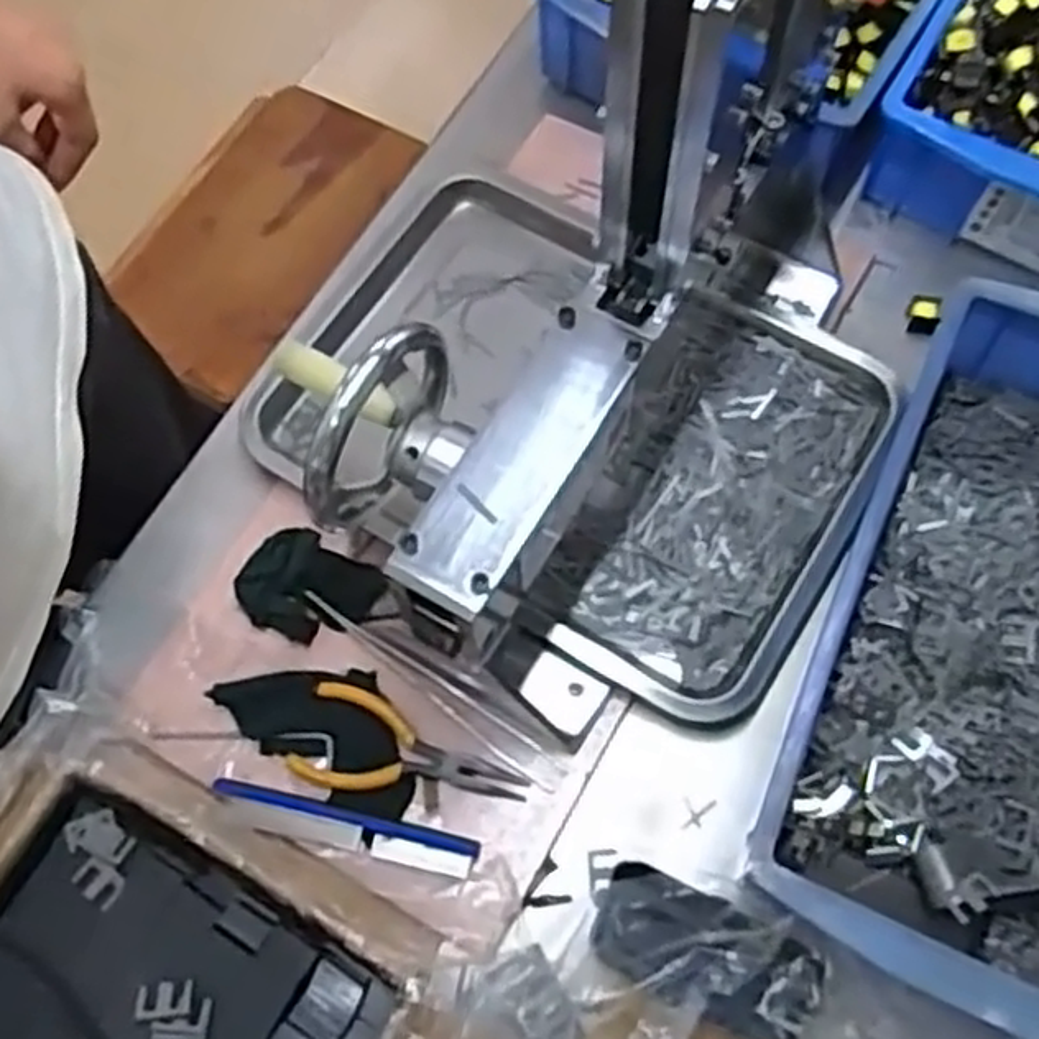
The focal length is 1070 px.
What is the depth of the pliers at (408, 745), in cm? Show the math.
Edge pixels: (314, 694), (530, 781)
Physical size across the line of sight ~ 12.4 cm
Size in the image = sqrt((530 - 314)**2 + (781 - 694)**2) = 233 px
Depth = focal length * physical size / size in the image = 1070 * 12.4 / 233 = 56.9 cm
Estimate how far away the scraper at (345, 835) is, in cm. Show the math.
Edge pixels: (215, 796), (476, 862)
Physical size across the line of sight ~ 14.1 cm
Size in the image = sqrt((476 - 215)**2 + (862 - 796)**2) = 269 px
Depth = focal length * physical size / size in the image = 1070 * 14.1 / 269 = 56.1 cm
